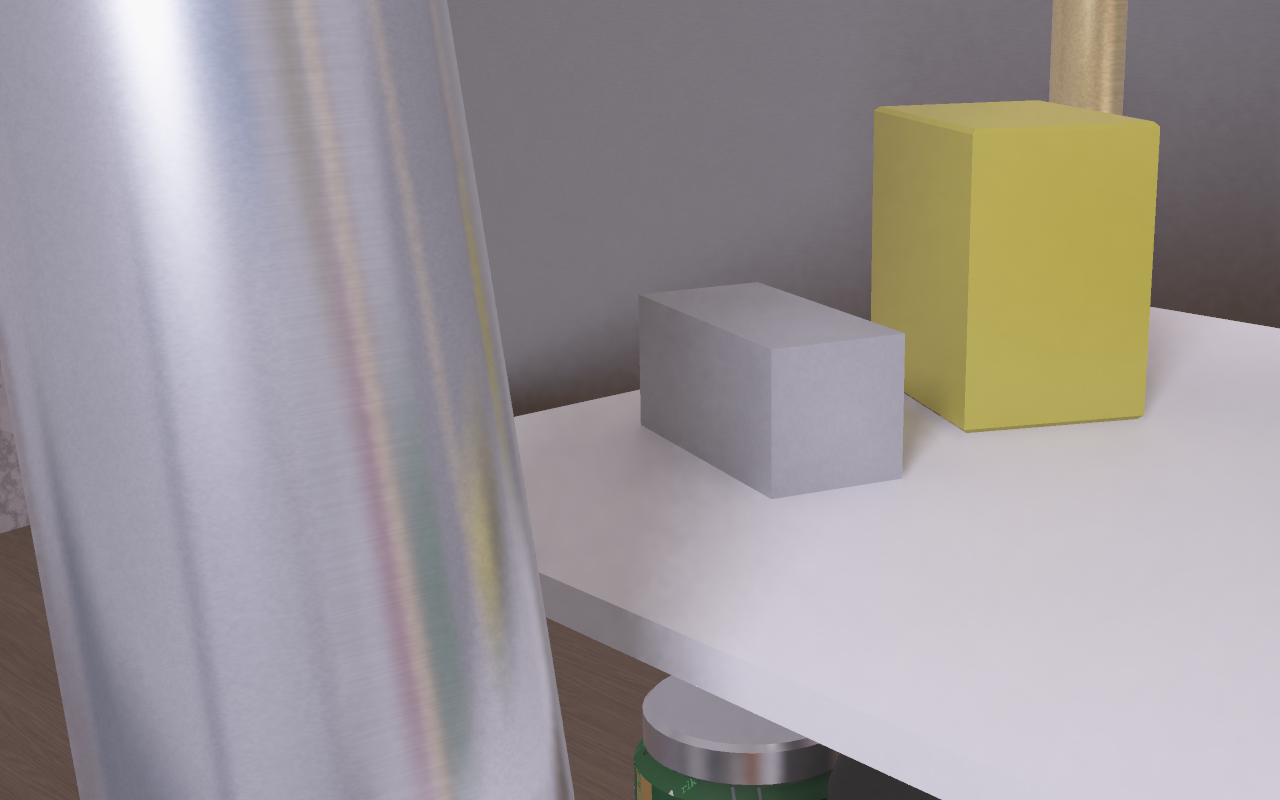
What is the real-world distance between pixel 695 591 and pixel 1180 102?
125.29 inches

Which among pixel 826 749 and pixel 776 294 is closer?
pixel 776 294

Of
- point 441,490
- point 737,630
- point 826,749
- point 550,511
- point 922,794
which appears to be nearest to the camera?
point 441,490

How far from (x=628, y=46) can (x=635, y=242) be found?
0.448 m

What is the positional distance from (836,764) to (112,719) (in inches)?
16.14

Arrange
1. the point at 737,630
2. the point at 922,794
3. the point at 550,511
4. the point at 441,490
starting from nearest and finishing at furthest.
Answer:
the point at 441,490, the point at 737,630, the point at 550,511, the point at 922,794

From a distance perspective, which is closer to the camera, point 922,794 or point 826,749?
point 922,794

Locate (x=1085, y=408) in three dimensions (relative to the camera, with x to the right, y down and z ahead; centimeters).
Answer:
(8.7, 0.2, 34.8)

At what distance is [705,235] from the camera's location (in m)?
4.001

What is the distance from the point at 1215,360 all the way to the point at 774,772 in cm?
22.6

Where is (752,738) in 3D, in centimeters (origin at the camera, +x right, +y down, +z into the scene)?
(3.6, 10.8, 56.8)

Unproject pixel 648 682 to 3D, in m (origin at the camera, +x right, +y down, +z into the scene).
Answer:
(0.014, 0.477, 2.998)

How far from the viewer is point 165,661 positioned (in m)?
0.159

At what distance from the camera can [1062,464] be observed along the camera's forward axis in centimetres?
32.3

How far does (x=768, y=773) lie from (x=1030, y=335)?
0.261 metres

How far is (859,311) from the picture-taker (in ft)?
12.396

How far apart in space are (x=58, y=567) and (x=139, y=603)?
1.1 cm

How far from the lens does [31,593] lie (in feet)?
11.364

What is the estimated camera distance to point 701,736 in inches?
22.46

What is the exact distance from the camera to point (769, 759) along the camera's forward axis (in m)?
0.563

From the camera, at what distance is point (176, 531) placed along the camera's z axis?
15.7 cm

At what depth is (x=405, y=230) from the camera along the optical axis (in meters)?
0.164

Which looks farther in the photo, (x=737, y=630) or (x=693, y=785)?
(x=693, y=785)
